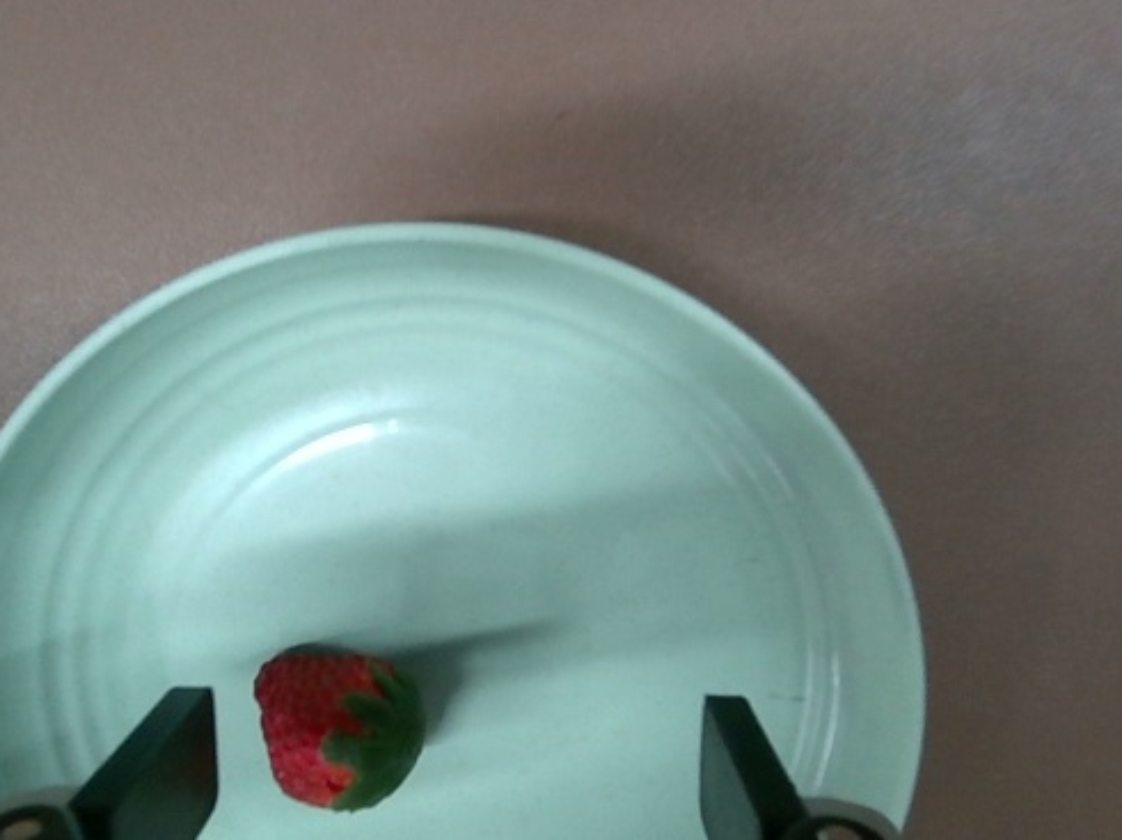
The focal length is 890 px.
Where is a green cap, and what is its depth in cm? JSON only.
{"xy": [383, 740], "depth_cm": 17.5}
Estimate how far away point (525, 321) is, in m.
0.18
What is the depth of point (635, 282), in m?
0.16
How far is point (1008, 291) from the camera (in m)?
0.19
